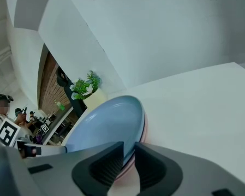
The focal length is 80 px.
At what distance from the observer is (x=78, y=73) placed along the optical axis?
495 millimetres

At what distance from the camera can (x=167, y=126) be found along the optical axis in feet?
0.499

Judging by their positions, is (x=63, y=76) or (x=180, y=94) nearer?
(x=180, y=94)

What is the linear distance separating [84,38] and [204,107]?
50.7cm

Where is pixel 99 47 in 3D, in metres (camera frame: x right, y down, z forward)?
(-0.107, -0.225, 0.338)

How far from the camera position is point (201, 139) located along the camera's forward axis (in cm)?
9.4

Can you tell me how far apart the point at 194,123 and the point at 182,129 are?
2.7cm

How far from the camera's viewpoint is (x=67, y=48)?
399 mm

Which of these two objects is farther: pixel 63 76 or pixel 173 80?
pixel 63 76

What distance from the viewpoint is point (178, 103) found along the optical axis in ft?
0.597

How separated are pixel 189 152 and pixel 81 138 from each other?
24.8cm

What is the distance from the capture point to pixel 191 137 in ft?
0.351

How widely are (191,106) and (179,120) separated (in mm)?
48

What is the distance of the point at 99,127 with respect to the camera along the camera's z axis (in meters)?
0.215

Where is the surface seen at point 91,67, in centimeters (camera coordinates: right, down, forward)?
(-16.4, -16.0, 42.4)

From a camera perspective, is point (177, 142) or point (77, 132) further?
point (77, 132)

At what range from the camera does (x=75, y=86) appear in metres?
0.393
